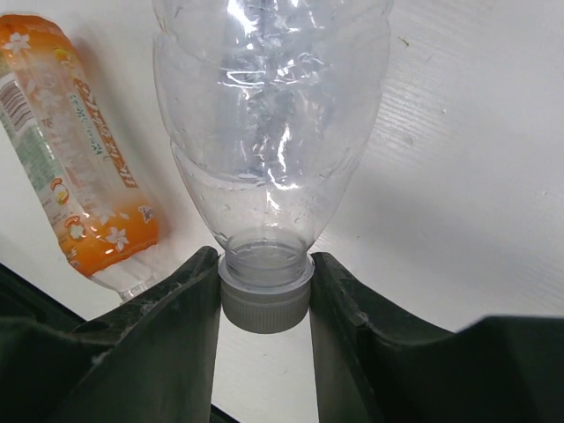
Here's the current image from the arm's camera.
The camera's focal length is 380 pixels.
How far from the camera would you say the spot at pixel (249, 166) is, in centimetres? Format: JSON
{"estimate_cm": 11}
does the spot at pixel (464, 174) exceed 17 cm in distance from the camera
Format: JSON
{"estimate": true}
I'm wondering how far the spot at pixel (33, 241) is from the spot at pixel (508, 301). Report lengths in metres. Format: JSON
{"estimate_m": 0.37}
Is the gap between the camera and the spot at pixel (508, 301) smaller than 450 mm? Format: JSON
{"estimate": true}
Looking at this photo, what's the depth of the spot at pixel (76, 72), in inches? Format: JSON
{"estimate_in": 10}
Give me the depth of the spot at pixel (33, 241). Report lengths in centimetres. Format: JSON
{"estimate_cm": 32}
